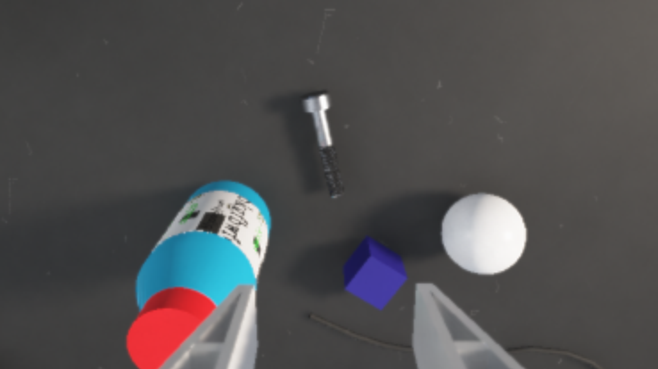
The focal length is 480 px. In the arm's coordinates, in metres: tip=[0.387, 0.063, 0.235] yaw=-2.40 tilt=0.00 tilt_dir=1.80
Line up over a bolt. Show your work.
Bolt: at (323, 136)
Spot straight below the gripper: (328, 148)
Gap right in the image: about -0.002 m
Gap up in the image: about 0.006 m
Image right, in the arm's axes = (cos(yaw), sin(yaw)) = (cos(-2.40), sin(-2.40)) = (-0.737, -0.675)
Image up, in the arm's axes = (-sin(yaw), cos(yaw)) = (0.675, -0.737)
Move = gap right * image right + gap up * image up = -0.002 * (-0.737, -0.675) + 0.006 * (0.675, -0.737) = (0.006, -0.003) m
New position = tip + move = (0.387, 0.063) + (0.006, -0.003) = (0.393, 0.060) m
Length of the move = sqrt(0.006^2 + (-0.003)^2) = 0.007 m
Lined up already (within 0.02 m)? 0.007 < 0.02, so yes
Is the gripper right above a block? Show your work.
Block: at (373, 273)
Spot straight below the gripper: (328, 148)
Gap right in the image: about 0.023 m
Gap up in the image: about -0.063 m
Image right, in the arm's axes = (cos(yaw), sin(yaw)) = (cos(-2.40), sin(-2.40)) = (-0.737, -0.675)
Image up, in the arm's axes = (-sin(yaw), cos(yaw)) = (0.675, -0.737)
Move = gap right * image right + gap up * image up = 0.023 * (-0.737, -0.675) + (-0.063) * (0.675, -0.737) = (-0.059, 0.031) m
New position = tip + move = (0.387, 0.063) + (-0.059, 0.031) = (0.328, 0.094) m
Length of the move = sqrt((-0.059)^2 + 0.031^2) = 0.067 m
Lined up (within 0.02 m)? 0.067 >= 0.02, so no
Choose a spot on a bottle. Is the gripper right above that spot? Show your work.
Bottle: at (197, 268)
Spot straight below the gripper: (328, 148)
Gap right in the image: about -0.050 m
Gap up in the image: about -0.026 m
Image right, in the arm's axes = (cos(yaw), sin(yaw)) = (cos(-2.40), sin(-2.40)) = (-0.737, -0.675)
Image up, in the arm's axes = (-sin(yaw), cos(yaw)) = (0.675, -0.737)
Move = gap right * image right + gap up * image up = -0.050 * (-0.737, -0.675) + (-0.026) * (0.675, -0.737) = (0.019, 0.053) m
New position = tip + move = (0.387, 0.063) + (0.019, 0.053) = (0.406, 0.116) m
Length of the move = sqrt(0.019^2 + 0.053^2) = 0.056 m
Lined up (within 0.02 m)? 0.056 >= 0.02, so no
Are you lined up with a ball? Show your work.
Ball: at (484, 234)
Spot straight below the gripper: (328, 148)
Gap right in the image: about 0.072 m
Gap up in the image: about -0.034 m
Image right, in the arm's axes = (cos(yaw), sin(yaw)) = (cos(-2.40), sin(-2.40)) = (-0.737, -0.675)
Image up, in the arm's axes = (-sin(yaw), cos(yaw)) = (0.675, -0.737)
Move = gap right * image right + gap up * image up = 0.072 * (-0.737, -0.675) + (-0.034) * (0.675, -0.737) = (-0.076, -0.024) m
New position = tip + move = (0.387, 0.063) + (-0.076, -0.024) = (0.311, 0.039) m
Length of the move = sqrt((-0.076)^2 + (-0.024)^2) = 0.080 m
Lined up (within 0.02 m)? 0.080 >= 0.02, so no
